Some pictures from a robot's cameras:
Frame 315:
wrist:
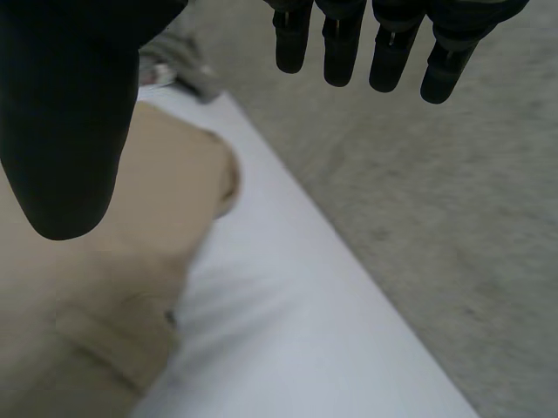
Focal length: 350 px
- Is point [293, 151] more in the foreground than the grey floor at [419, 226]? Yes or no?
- no
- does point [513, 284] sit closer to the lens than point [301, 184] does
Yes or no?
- yes
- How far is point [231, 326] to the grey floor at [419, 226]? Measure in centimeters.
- 43.9 cm
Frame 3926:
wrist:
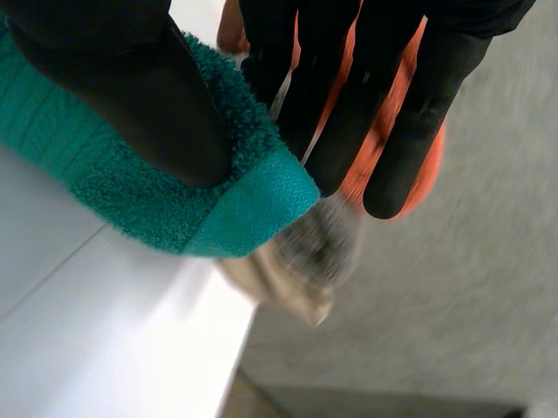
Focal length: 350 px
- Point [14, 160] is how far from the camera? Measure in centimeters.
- 15.1 cm
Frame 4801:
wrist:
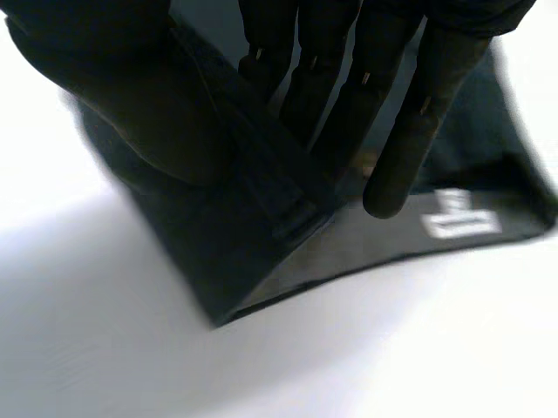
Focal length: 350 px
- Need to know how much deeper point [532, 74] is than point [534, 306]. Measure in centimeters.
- 13.2 cm
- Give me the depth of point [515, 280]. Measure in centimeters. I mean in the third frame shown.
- 25.1 cm
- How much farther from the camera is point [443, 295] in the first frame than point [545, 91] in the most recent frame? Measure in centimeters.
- 24.7 cm
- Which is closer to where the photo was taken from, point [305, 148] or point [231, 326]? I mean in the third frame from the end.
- point [231, 326]
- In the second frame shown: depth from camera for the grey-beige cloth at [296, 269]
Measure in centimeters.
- 23.3 cm
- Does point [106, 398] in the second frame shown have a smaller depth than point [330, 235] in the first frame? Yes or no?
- yes
